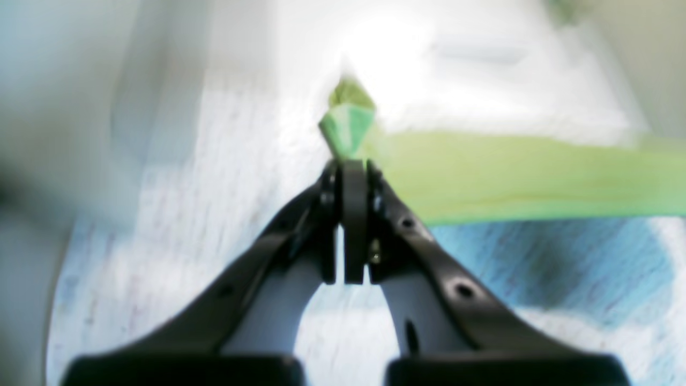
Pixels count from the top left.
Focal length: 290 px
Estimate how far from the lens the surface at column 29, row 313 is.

280 millimeters.

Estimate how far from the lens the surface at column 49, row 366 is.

268 millimeters.

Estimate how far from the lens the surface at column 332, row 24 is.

425 millimeters.

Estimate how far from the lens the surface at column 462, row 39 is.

437 millimeters.

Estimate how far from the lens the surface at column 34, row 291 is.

285 millimeters.

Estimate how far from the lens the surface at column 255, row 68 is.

384 millimeters.

